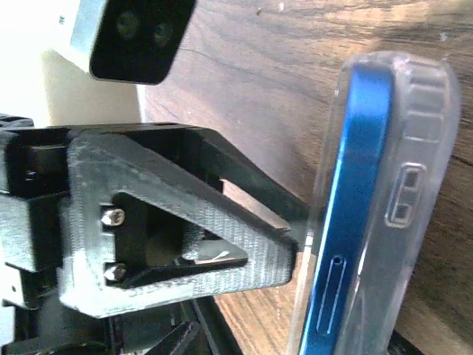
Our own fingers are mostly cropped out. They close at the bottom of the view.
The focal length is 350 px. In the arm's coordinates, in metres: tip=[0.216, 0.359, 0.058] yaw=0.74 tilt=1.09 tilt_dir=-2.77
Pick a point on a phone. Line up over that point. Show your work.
Phone: pixel (394, 121)
Going straight down, the gripper lands at: (404, 312)
Offset right in the picture ≈ 0.029 m (as if seen from straight overhead; perspective puts the point's pixel left of the landing spot)
Offset up in the picture ≈ 0.055 m
Picture right, in the arm's axes = (cos(yaw), sin(yaw)) = (cos(0.74), sin(0.74)) = (0.738, 0.674)
Picture up, in the arm's axes = (-sin(yaw), cos(yaw)) = (-0.674, 0.738)
Move = offset right · picture right + offset up · picture up = 0.029 · (0.738, 0.674) + 0.055 · (-0.674, 0.738) = (-0.016, 0.060) m
Goal = tip + move = (0.216, 0.359) + (-0.016, 0.060) = (0.200, 0.419) m
Length of the move = √((-0.016)² + 0.060²) = 0.062 m
Lined up to begin with (within 0.02 m)? 0.062 ≥ 0.02, so no
